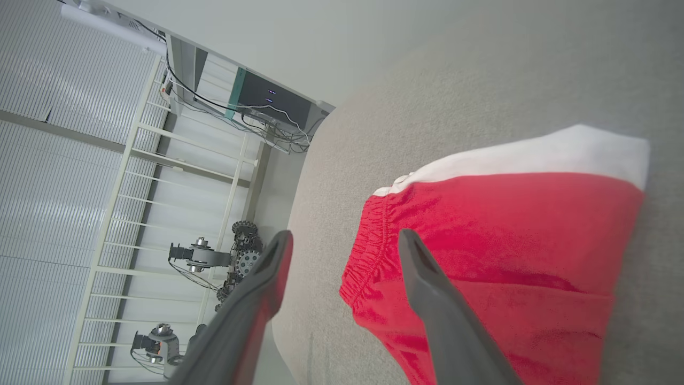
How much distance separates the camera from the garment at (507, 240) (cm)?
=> Approx. 13.0 centimetres
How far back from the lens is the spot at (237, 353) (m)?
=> Approx. 0.057 metres
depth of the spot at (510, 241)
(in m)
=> Approx. 0.129 metres
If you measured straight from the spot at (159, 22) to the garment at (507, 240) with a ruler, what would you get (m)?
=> Approx. 0.932 metres
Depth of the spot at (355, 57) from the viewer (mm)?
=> Approx. 685 millimetres
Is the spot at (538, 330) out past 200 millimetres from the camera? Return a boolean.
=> False
